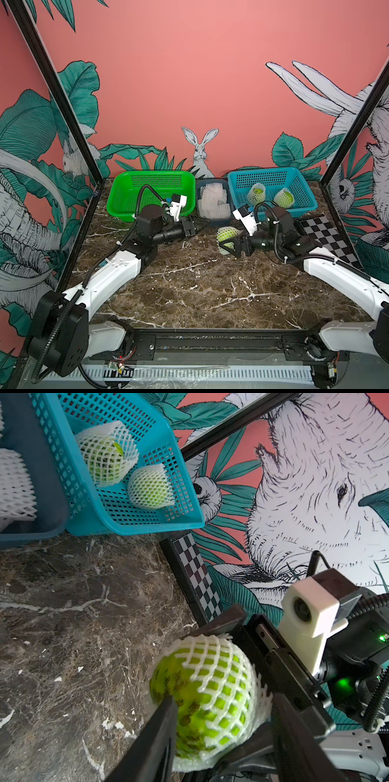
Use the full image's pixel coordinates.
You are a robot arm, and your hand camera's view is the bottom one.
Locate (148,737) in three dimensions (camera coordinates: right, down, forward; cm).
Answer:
(-1.4, 4.5, 7.4)

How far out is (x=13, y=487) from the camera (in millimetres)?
275

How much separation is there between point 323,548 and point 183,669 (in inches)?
24.69

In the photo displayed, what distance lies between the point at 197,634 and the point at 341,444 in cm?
68.9

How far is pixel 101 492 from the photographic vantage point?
0.436 m

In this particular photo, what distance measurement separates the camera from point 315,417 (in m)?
0.580

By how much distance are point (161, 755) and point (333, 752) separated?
0.466 meters

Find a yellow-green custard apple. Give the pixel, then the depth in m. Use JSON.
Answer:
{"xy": [203, 689], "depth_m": 0.141}

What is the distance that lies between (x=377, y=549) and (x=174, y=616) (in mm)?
580

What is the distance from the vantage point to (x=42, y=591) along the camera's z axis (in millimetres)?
304

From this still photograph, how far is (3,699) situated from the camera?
0.809 ft

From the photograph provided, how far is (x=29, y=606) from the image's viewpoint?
0.946ft

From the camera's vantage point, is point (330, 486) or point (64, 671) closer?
point (64, 671)

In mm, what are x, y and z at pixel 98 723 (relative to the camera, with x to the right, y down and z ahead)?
(-125, 170, 317)

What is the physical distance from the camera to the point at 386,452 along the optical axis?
1.678 feet

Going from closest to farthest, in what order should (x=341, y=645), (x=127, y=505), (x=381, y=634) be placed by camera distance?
1. (x=381, y=634)
2. (x=341, y=645)
3. (x=127, y=505)

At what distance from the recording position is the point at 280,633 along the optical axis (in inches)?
8.55

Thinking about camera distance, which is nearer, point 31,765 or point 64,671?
point 31,765
